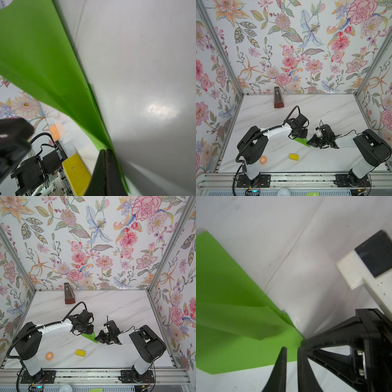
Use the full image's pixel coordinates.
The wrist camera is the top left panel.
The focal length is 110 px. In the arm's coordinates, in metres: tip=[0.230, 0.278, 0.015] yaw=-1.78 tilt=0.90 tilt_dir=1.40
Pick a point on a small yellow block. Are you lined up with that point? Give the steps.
Small yellow block: pixel (76, 173)
Going straight down, the gripper lands at: (108, 151)
Error right in the image: about -0.061 m
Error up in the image: about -0.108 m
Image right, in the arm's axes = (cos(yaw), sin(yaw)) = (cos(-1.78), sin(-1.78)) = (-0.208, -0.978)
Image up, in the arm's axes = (-sin(yaw), cos(yaw)) = (0.978, -0.208)
Move = error right * image right + error up * image up = -0.061 * (-0.208, -0.978) + (-0.108) * (0.978, -0.208) = (-0.093, 0.082) m
Goal = tip + move = (0.230, 0.278) + (-0.093, 0.082) = (0.137, 0.360) m
Distance to move = sqrt((-0.093)^2 + 0.082^2) = 0.124 m
Lined up (within 0.02 m)? 0.124 >= 0.02, so no
